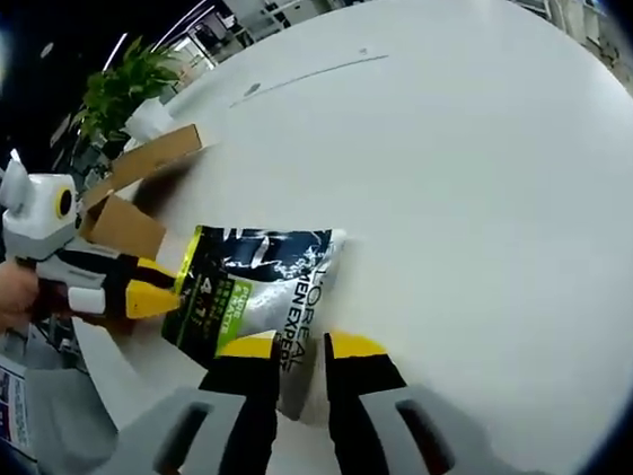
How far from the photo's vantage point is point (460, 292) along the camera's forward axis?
107 millimetres

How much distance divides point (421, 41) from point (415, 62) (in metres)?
0.084

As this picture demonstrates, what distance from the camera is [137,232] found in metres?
0.225

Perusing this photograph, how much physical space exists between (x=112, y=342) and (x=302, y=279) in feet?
1.097

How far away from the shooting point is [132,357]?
0.642ft

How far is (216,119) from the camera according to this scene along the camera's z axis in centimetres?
37.6

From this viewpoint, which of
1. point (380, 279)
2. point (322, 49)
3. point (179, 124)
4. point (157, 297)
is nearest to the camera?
point (380, 279)

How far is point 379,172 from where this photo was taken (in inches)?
6.45

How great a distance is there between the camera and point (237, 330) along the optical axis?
14.9 cm

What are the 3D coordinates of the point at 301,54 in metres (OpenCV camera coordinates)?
(-0.023, -0.357, 0.365)

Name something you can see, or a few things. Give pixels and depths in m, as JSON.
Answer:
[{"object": "pouch", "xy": [253, 289], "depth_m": 0.157}, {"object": "shoe box", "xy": [129, 228], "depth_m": 0.215}, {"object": "green plant", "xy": [125, 91], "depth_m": 0.409}]

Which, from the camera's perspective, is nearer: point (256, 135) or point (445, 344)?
point (445, 344)

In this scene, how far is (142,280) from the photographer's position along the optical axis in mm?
176

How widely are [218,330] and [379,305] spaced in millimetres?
115

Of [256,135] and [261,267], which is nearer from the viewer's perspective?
[261,267]

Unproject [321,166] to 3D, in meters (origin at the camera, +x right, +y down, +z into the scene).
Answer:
(0.004, -0.059, 0.192)

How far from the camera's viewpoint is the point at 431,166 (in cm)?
14.7

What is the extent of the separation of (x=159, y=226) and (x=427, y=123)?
31.4cm
